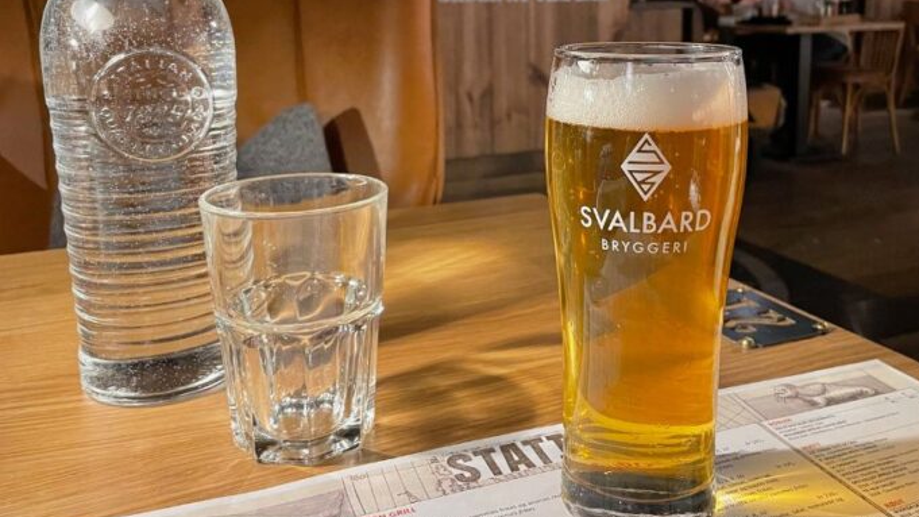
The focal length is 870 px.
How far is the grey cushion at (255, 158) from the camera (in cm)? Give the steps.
Edge pixels: (51, 213), (324, 134)
True span ≈ 37.9 cm
Span in the image = √((324 - 51)² + (213 - 134)²) = 284 px
Depth = focal length · true span / span in the image = 870 · 37.9 / 284 = 116.1 cm
